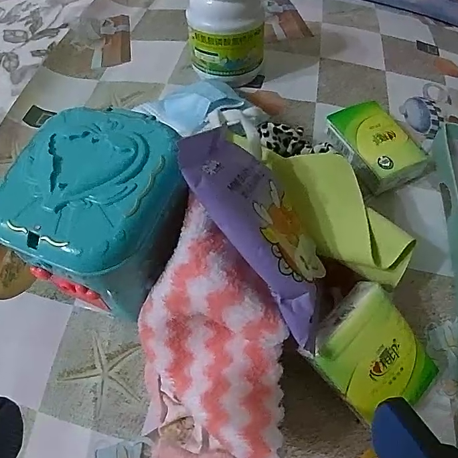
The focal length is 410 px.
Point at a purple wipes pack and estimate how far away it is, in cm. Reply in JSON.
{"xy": [258, 204], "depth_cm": 16.1}
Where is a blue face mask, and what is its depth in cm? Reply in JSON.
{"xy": [190, 104], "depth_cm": 25.4}
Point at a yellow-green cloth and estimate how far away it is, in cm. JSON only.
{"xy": [339, 211], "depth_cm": 18.9}
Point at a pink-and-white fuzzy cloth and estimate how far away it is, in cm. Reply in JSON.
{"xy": [217, 339], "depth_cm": 18.6}
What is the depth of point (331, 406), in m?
0.205
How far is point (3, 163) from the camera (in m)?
0.286
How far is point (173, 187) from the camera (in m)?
0.174
